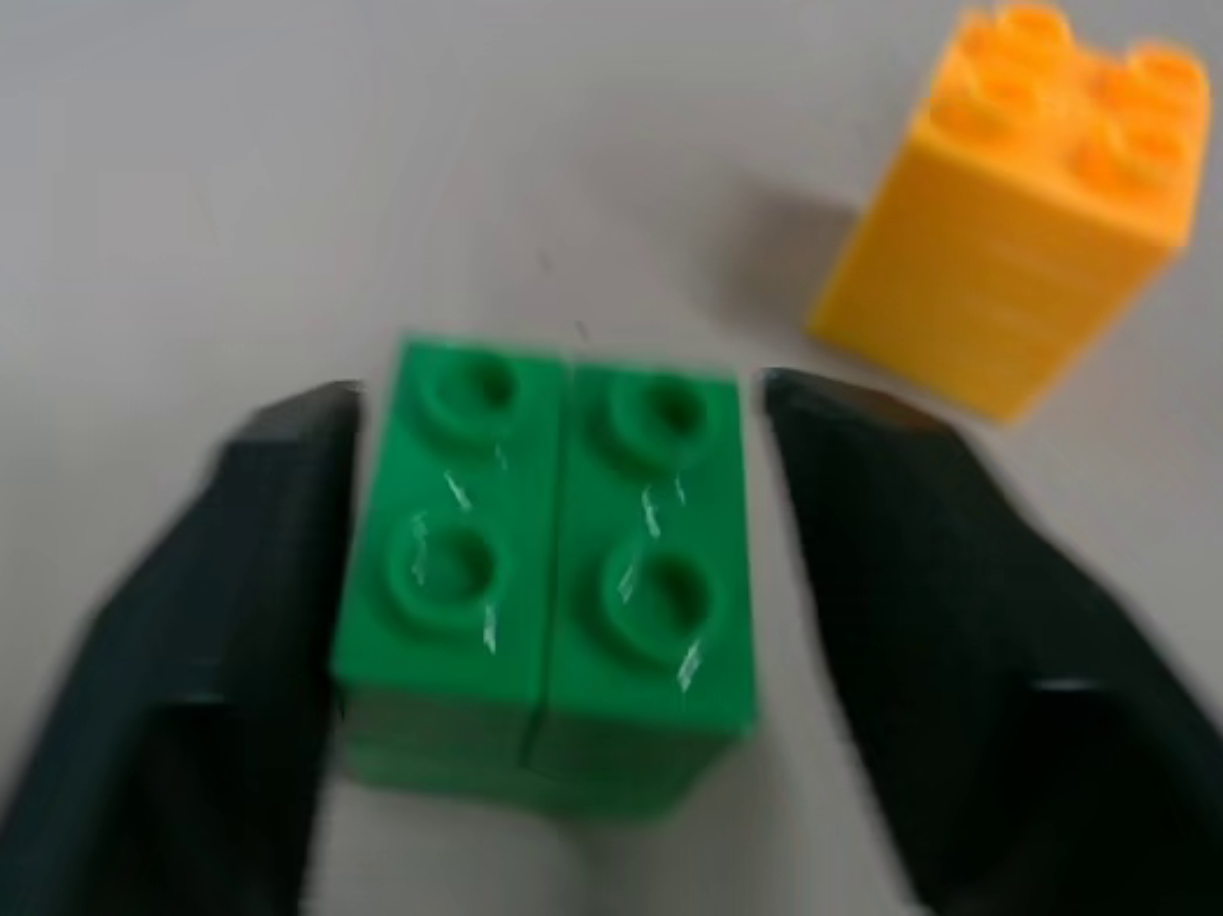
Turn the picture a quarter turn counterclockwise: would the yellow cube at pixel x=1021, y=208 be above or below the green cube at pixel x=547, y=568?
above
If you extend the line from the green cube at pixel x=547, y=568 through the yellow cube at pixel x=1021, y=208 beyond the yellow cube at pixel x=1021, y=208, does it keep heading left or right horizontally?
right
